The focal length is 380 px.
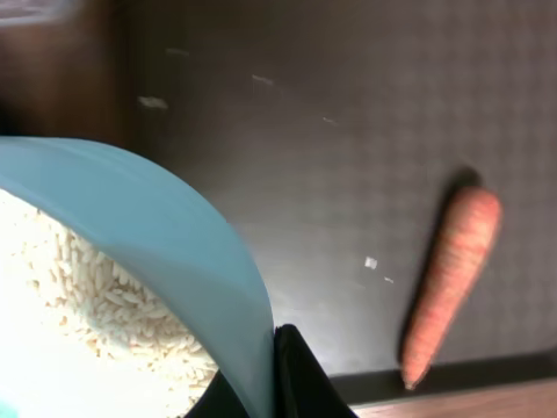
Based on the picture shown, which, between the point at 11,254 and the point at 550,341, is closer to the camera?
the point at 11,254

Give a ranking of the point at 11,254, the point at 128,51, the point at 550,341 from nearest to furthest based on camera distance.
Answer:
the point at 11,254, the point at 128,51, the point at 550,341

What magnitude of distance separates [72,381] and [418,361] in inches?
7.50

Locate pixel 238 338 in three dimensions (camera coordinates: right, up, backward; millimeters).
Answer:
(-8, -26, -74)

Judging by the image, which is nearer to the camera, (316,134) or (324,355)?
(316,134)

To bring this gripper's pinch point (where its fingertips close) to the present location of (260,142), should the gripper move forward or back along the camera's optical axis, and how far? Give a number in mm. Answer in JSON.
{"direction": "forward", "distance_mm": 117}

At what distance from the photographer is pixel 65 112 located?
0.645 ft

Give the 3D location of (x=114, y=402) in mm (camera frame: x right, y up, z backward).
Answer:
(-49, -58, -111)

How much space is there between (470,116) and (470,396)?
0.186 metres

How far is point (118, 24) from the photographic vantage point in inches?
7.56

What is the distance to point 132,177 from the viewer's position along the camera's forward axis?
86 mm

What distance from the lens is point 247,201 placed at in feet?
0.712

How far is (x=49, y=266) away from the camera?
0.311 feet

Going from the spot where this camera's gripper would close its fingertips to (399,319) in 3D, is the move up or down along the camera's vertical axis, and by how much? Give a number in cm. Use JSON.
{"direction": "down", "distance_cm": 3.6}

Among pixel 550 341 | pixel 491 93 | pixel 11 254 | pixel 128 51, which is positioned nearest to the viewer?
pixel 11 254

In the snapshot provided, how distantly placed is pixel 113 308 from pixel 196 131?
5.03 inches

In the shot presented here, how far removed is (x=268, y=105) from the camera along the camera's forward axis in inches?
8.22

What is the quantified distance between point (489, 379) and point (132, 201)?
25.8 centimetres

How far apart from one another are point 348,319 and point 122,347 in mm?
162

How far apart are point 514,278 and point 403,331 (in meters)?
0.079

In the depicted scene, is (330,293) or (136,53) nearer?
(136,53)

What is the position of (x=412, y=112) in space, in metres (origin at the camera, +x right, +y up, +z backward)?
(0.077, 0.056, -0.219)

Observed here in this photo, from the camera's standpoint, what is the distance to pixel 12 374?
0.105m

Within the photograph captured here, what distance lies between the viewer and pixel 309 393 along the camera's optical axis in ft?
0.198

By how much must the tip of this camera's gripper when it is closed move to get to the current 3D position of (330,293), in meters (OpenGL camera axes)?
(0.036, -0.018, -0.137)

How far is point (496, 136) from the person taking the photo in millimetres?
227

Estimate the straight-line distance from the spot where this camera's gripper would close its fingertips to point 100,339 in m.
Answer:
0.046
